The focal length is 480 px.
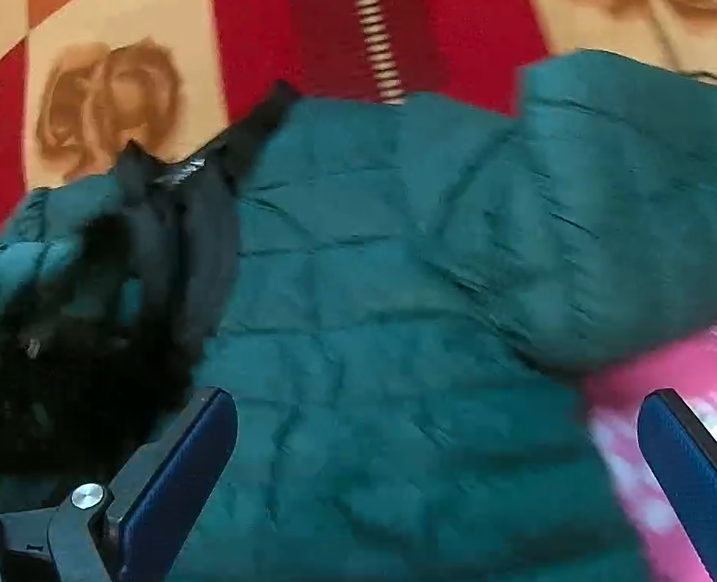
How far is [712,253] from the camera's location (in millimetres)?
197

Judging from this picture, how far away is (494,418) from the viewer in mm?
197

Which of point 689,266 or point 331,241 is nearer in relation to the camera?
point 689,266

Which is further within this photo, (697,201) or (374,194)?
(374,194)

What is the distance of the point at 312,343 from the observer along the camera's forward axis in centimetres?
25.9

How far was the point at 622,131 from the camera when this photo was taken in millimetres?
210

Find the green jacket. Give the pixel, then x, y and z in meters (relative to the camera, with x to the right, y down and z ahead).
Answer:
[365, 343], at (0.003, 0.027, 0.249)

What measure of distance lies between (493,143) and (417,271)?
0.326ft

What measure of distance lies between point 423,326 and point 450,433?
68 millimetres

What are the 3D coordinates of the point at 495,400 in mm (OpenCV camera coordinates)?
(60, 50, 206)

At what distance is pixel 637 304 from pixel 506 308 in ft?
0.21

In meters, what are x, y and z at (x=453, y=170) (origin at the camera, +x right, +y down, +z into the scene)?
(0.057, -0.073, 0.282)

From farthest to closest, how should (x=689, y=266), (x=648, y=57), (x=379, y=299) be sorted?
1. (x=648, y=57)
2. (x=379, y=299)
3. (x=689, y=266)

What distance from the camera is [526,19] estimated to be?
32.3 centimetres

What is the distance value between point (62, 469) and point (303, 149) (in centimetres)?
25.1

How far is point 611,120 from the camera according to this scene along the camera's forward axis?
211 mm

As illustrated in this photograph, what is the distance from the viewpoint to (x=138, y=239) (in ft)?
1.05

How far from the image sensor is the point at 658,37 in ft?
0.98
